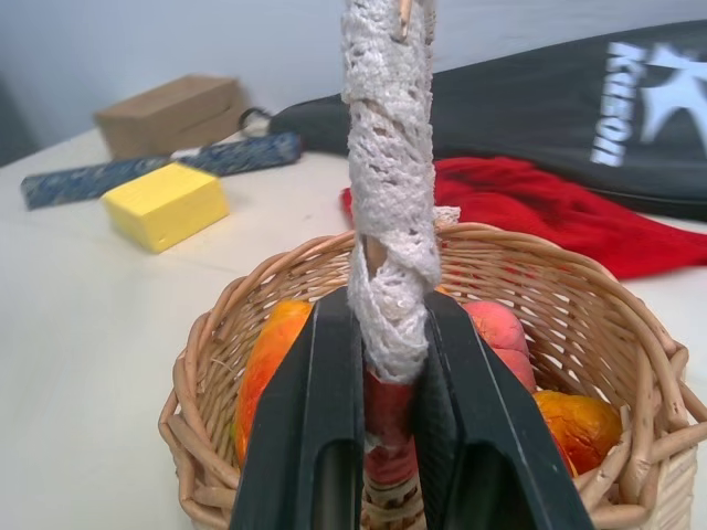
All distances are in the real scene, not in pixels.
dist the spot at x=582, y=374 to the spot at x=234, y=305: 169 millimeters
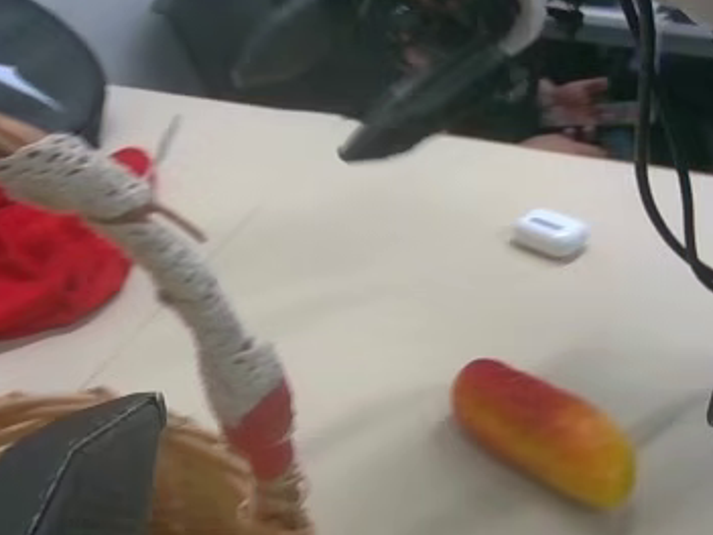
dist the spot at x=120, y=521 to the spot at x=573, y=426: 333 millimeters
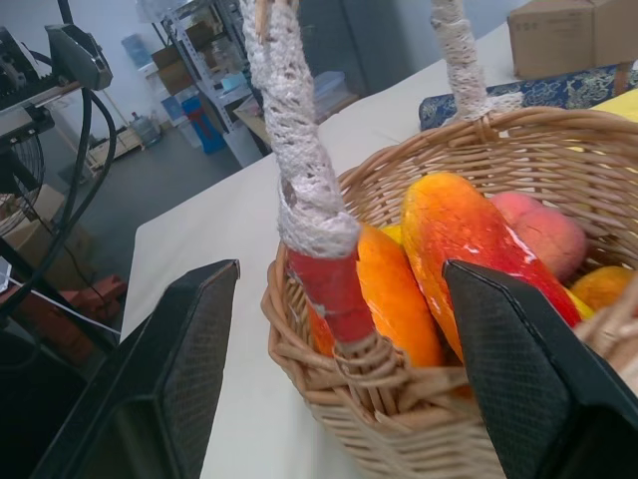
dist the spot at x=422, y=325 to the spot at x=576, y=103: 330 millimeters
